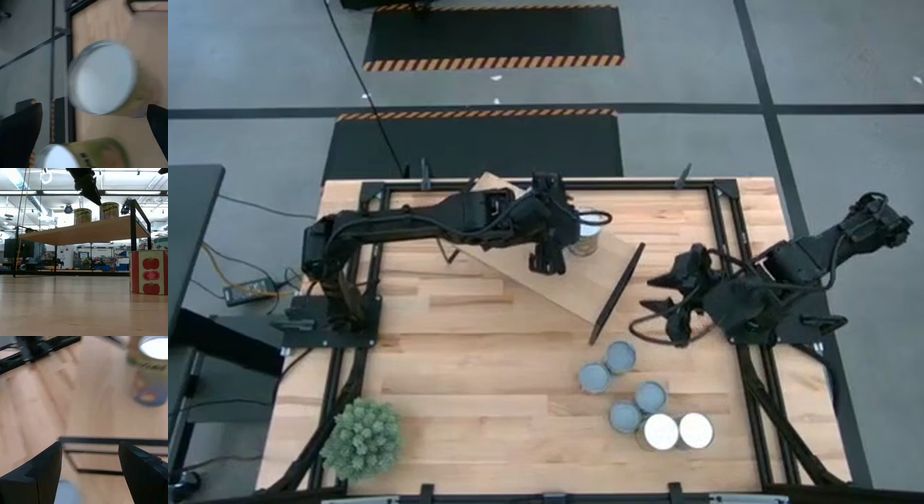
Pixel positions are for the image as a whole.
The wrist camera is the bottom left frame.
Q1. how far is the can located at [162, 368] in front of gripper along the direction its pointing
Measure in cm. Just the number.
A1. 11.8

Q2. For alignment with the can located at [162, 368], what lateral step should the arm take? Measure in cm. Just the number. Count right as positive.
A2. 10.1

